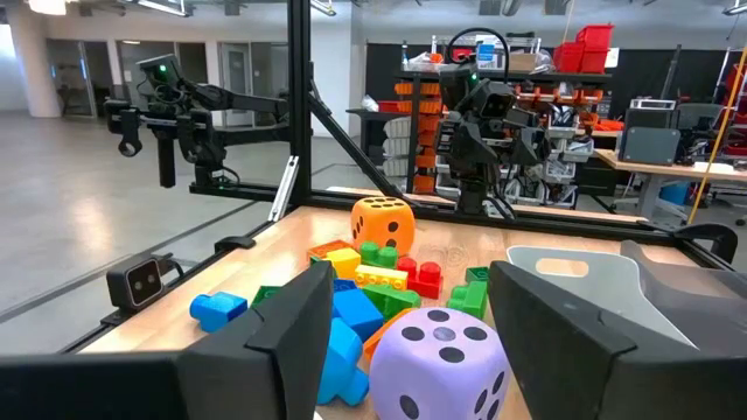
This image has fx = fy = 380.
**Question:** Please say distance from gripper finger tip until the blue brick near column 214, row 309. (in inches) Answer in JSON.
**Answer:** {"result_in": 13.0}

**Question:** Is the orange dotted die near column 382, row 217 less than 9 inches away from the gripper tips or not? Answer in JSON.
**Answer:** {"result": false}

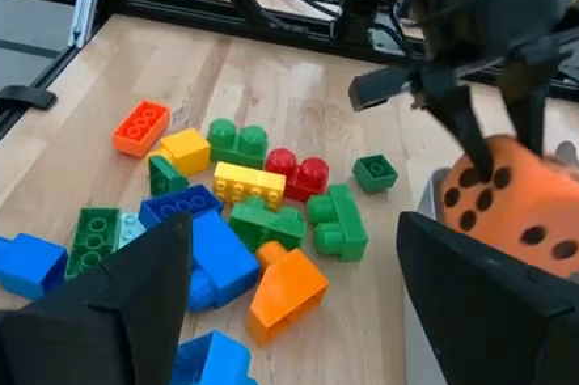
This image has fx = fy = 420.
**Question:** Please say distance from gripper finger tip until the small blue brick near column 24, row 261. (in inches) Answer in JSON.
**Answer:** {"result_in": 10.2}

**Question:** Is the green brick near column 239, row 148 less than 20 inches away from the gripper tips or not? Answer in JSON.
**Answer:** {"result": true}

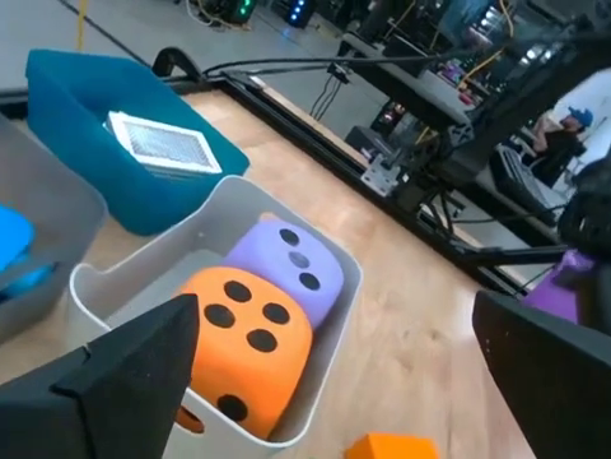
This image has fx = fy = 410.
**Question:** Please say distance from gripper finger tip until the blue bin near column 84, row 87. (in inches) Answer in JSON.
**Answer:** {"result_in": 16.1}

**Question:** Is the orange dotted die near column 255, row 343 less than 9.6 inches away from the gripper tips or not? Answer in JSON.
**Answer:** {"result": true}

